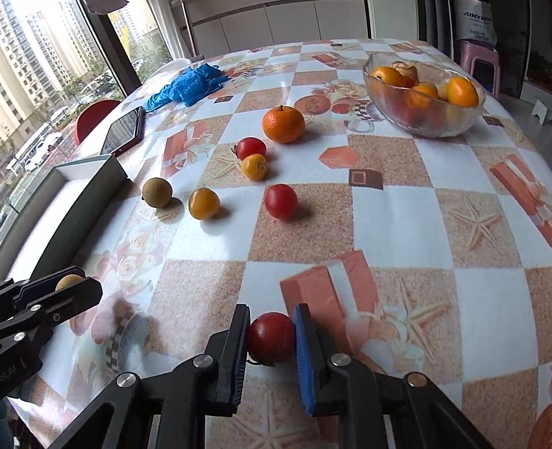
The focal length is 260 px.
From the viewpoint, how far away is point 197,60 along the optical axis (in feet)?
3.968

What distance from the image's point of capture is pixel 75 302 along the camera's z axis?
10.9 cm

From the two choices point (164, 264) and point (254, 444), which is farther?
point (164, 264)

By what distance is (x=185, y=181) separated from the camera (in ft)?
0.723

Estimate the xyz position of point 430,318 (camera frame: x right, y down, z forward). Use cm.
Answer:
(8.3, 4.7, 11.1)

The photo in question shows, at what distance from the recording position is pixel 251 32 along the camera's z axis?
124.6 centimetres

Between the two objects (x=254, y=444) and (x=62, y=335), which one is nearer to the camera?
(x=254, y=444)

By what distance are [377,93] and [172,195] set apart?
0.203m

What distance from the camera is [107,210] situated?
0.229 meters

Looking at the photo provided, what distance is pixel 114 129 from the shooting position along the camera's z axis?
36.9 centimetres

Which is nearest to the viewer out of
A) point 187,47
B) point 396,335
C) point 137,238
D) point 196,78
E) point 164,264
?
point 396,335

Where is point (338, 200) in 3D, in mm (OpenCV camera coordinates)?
(43, -17, 171)

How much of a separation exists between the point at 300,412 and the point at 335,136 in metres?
0.212

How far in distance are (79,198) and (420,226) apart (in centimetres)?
29.3

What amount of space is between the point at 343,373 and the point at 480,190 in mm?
181

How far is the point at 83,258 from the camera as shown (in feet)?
0.633

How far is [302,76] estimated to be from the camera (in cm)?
33.0

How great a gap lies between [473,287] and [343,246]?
0.087m

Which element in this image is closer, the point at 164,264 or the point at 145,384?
the point at 145,384

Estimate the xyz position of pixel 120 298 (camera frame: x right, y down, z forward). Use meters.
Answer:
(-0.115, 0.052, 0.157)

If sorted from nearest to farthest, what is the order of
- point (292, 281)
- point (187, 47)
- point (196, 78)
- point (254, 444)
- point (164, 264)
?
point (254, 444) → point (292, 281) → point (164, 264) → point (196, 78) → point (187, 47)

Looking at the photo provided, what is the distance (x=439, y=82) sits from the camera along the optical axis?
0.209 meters

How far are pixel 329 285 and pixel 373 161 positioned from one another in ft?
0.363
